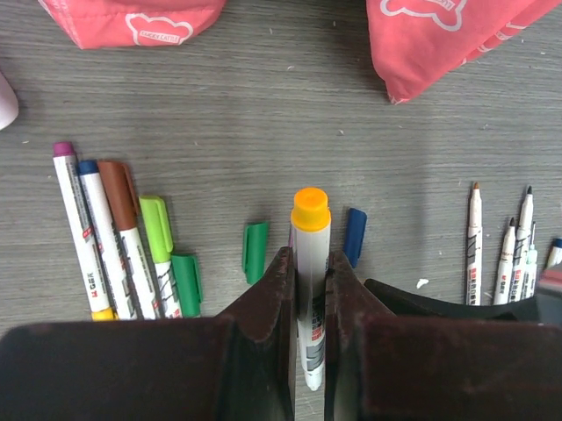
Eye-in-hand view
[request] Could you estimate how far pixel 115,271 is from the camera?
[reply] Roughly 23.2 cm from the viewpoint.
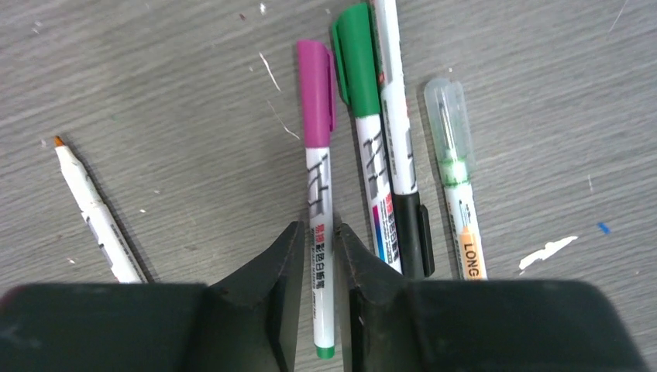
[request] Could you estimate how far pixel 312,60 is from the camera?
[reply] Roughly 12.7 cm from the viewpoint.
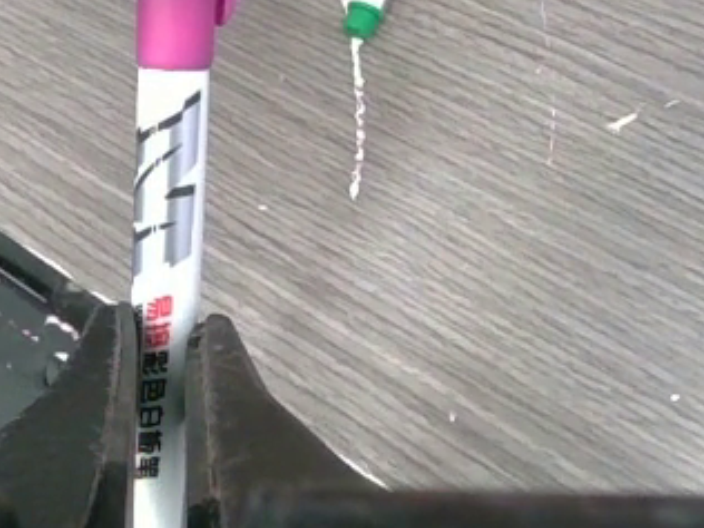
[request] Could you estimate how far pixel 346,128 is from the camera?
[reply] Roughly 27.4 cm from the viewpoint.
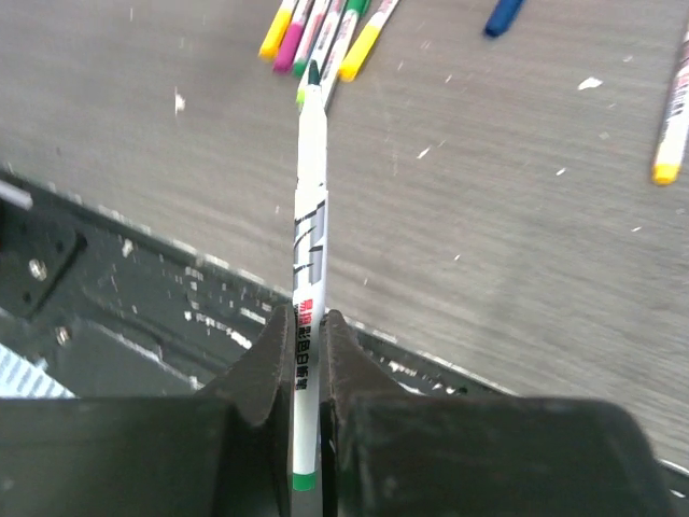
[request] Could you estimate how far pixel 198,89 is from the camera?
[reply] Roughly 34.7 cm from the viewpoint.
